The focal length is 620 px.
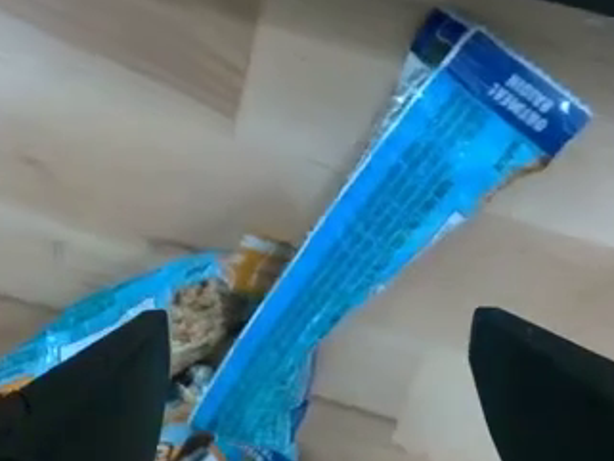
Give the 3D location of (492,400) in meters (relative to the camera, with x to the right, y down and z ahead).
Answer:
(0.029, 0.027, 0.100)

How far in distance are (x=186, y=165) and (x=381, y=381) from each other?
8.7 centimetres

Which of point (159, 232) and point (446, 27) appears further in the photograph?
point (159, 232)

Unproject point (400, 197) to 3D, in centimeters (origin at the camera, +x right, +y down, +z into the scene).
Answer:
(2.1, -0.7, 14.1)

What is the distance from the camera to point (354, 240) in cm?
14.5

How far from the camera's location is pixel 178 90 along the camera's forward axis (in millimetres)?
165

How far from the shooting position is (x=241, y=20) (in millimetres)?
154

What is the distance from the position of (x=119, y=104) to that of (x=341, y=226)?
74mm

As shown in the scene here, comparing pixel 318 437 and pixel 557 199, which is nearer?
pixel 557 199

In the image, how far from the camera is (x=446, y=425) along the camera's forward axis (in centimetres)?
19.2

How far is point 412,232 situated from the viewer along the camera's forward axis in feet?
0.469

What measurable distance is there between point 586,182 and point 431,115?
0.044 m

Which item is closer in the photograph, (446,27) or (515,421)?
(515,421)

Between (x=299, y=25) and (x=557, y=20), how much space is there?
0.058 m

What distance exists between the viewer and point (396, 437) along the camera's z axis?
198mm

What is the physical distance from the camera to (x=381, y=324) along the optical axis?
182mm

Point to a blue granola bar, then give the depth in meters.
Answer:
(404, 230), 0.143 meters

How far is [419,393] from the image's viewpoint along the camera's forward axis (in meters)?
0.189
